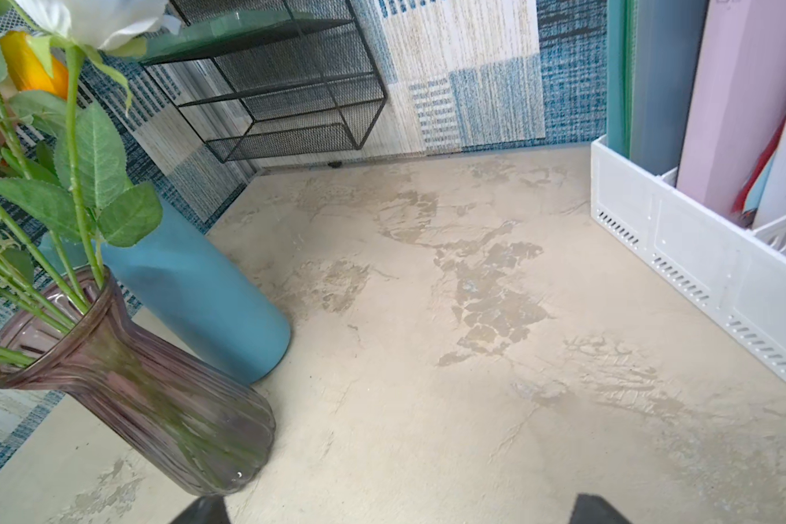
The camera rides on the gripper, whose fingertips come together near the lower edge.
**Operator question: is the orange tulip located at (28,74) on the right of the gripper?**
No

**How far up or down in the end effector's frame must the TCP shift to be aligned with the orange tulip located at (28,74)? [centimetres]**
Up by 9.7cm

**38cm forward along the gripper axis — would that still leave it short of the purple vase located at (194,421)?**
No

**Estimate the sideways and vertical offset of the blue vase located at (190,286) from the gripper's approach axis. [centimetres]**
Left by 20.4cm, down by 7.1cm

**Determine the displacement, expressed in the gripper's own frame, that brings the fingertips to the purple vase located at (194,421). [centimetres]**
Left by 17.8cm, down by 15.1cm, forward by 19.3cm

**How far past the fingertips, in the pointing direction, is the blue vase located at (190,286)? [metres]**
Roughly 0.279m

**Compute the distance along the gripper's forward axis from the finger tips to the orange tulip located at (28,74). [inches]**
Roughly 9.3in

